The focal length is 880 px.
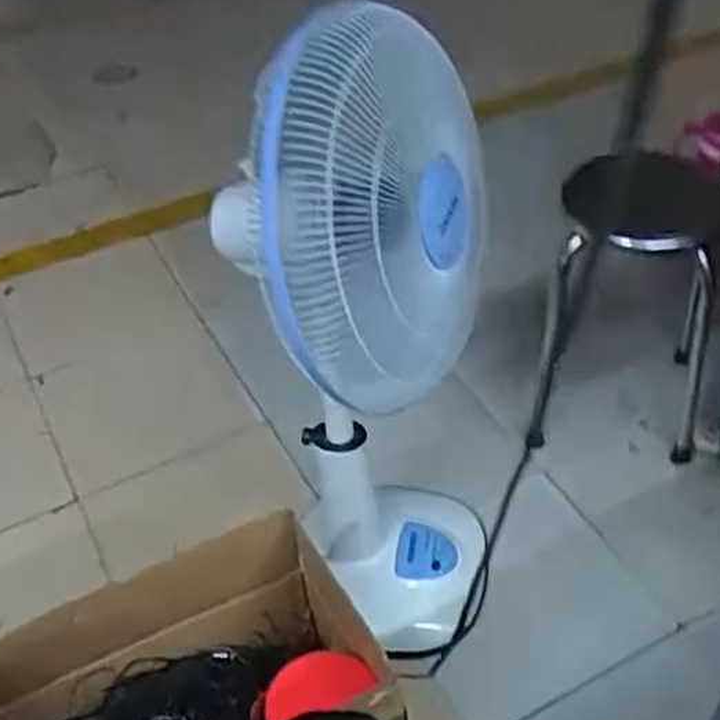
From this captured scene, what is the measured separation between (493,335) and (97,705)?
3.334 feet

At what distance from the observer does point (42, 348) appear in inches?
81.93

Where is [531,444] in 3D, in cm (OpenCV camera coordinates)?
(33.6, 16.6, 169.8)

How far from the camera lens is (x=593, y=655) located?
4.688 feet

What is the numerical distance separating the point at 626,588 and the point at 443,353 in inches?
24.98

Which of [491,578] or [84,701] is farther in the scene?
[491,578]

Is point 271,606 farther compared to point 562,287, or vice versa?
point 562,287

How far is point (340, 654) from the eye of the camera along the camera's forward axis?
3.613 ft

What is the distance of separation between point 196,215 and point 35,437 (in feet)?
2.283

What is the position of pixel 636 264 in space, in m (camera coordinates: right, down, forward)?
(0.557, -0.191, 1.771)

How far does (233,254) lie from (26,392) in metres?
1.087

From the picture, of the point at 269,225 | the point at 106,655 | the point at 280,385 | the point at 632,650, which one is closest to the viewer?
the point at 269,225

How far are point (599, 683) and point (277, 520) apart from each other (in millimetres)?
619

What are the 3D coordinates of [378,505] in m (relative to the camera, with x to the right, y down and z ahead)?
(0.035, 0.269, 1.603)

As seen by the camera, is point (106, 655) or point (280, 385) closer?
point (106, 655)

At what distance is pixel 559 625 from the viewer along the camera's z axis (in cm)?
146.5

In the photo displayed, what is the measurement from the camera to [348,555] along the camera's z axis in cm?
154.3

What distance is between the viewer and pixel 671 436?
5.539 feet

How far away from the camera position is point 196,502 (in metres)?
1.699

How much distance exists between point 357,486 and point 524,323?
1.566ft

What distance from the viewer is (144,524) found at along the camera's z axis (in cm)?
168.7

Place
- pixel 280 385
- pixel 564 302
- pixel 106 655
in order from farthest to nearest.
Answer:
pixel 280 385, pixel 564 302, pixel 106 655

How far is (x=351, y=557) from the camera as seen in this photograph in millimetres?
1536
